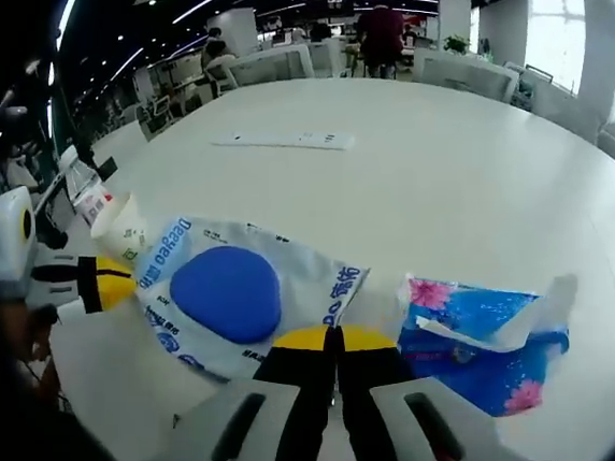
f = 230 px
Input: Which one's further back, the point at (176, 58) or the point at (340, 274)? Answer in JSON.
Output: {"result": "point at (176, 58)"}
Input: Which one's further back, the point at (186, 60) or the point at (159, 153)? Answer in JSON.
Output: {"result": "point at (186, 60)"}
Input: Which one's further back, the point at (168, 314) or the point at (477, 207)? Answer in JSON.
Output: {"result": "point at (477, 207)"}
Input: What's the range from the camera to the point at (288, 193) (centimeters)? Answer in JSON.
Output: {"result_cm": 28.3}
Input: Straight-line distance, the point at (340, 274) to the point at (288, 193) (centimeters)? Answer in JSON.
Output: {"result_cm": 13.8}
